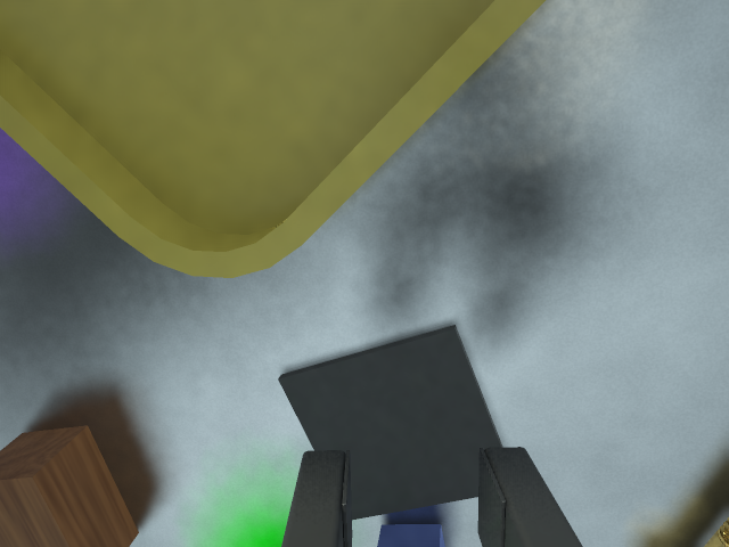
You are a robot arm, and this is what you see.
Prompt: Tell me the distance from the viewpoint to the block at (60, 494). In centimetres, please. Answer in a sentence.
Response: The block at (60, 494) lies at roughly 19.4 cm from the camera.

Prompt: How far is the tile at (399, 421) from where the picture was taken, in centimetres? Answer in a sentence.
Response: The z-distance from the camera to the tile at (399, 421) is 17.9 cm.

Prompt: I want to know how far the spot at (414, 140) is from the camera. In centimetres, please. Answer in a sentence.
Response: The range from the camera to the spot at (414, 140) is 14.9 cm.

